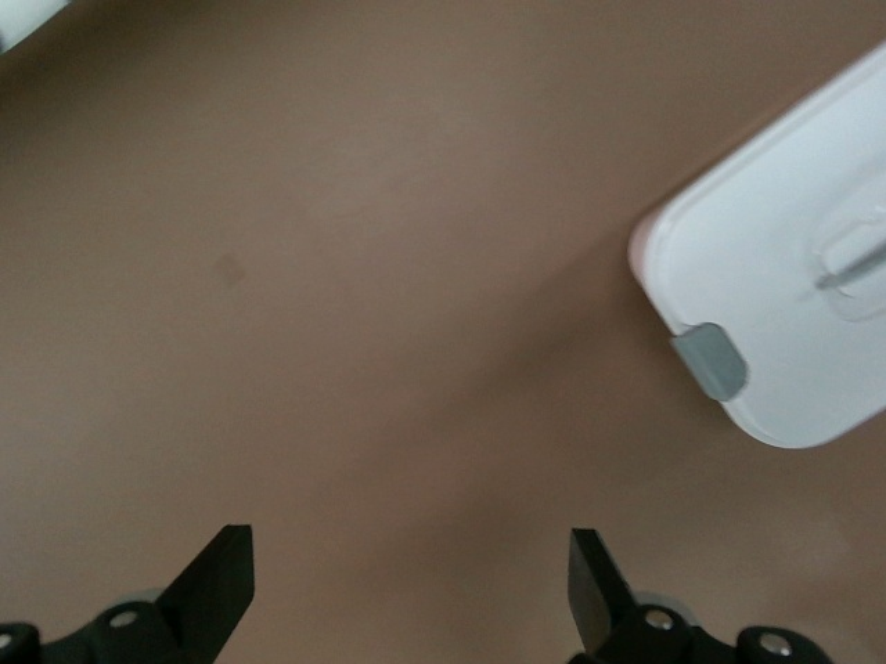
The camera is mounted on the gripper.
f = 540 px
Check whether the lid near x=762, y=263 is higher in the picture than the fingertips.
Yes
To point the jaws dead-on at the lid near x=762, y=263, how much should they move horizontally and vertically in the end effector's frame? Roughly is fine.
Right 10 in / up 4 in
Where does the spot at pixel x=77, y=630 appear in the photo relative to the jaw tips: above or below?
Below
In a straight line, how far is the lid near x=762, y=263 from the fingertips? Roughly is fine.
Roughly 14 in
